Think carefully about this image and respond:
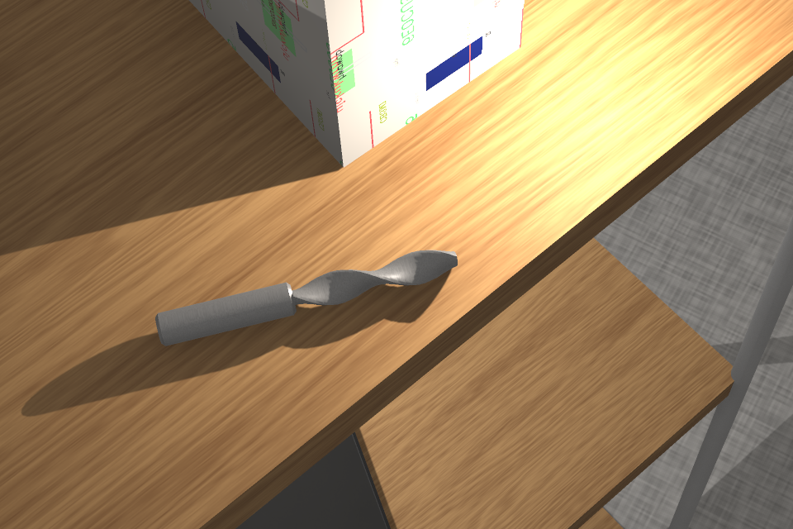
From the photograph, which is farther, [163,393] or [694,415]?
[694,415]

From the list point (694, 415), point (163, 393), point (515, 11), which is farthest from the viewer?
point (694, 415)

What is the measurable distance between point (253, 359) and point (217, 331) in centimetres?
1.2

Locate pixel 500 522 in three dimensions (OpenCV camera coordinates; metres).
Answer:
(0.048, 0.120, 0.703)

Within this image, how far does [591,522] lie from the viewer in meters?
1.027

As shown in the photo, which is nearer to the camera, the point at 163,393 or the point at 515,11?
the point at 163,393

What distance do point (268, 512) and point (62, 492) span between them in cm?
32.2

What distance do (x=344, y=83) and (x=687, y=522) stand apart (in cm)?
59.0

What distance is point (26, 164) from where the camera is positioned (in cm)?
43.2

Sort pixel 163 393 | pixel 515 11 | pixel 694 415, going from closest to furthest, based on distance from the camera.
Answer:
1. pixel 163 393
2. pixel 515 11
3. pixel 694 415

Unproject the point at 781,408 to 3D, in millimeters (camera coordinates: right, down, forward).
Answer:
(275, 103, 1081)

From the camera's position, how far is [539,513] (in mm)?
704

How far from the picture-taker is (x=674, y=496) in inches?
41.42

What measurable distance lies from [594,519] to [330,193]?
2.139 feet

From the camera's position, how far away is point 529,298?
2.486 feet

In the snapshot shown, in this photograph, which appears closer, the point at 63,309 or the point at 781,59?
the point at 63,309

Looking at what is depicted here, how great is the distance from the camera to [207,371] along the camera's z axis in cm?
39.9

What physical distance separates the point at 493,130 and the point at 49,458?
153 millimetres

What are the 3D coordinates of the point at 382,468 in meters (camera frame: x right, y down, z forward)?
(-0.006, 0.097, 0.717)

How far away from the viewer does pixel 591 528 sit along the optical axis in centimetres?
102.5

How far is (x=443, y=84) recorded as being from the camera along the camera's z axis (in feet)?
1.411

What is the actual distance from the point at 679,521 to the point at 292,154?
0.557m

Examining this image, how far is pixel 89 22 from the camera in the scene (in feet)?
1.493
